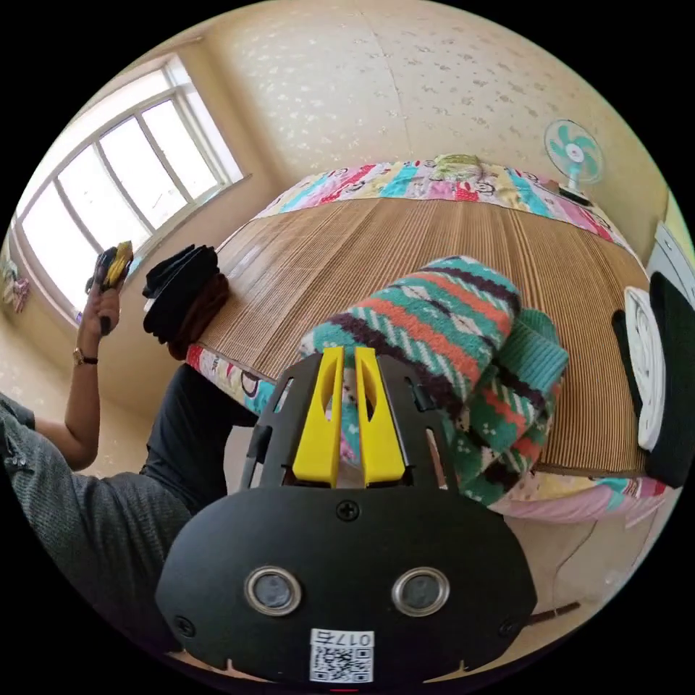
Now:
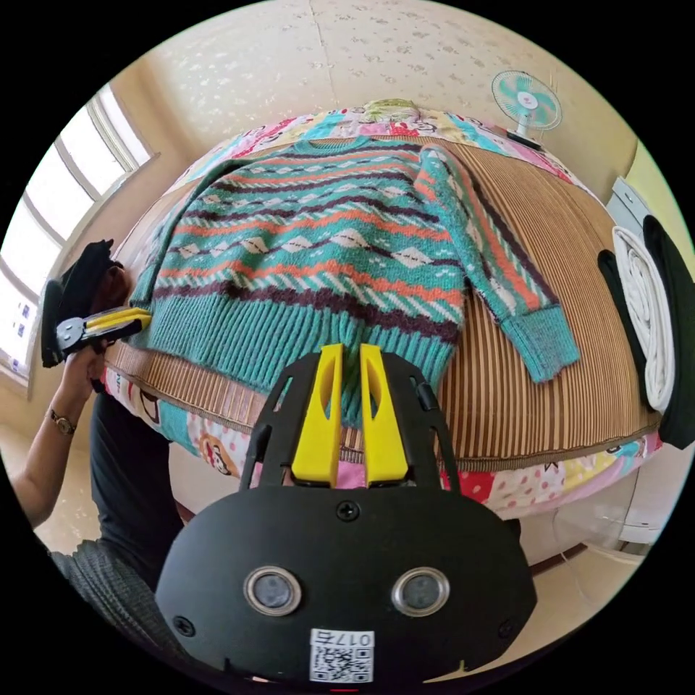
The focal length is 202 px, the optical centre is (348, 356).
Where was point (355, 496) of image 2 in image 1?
on the gripper
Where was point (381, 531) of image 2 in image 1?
on the gripper
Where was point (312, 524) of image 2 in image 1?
on the gripper
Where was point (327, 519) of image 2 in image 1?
on the gripper
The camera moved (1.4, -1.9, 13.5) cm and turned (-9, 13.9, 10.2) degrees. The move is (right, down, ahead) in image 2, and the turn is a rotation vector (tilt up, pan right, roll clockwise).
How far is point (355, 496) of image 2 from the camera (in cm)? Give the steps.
In image 1: it moves with the camera, so can't triangulate
Estimated depth ≈ 4.8 cm
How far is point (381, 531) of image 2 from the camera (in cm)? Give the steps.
In image 1: it moves with the camera, so can't triangulate
Estimated depth ≈ 4.0 cm
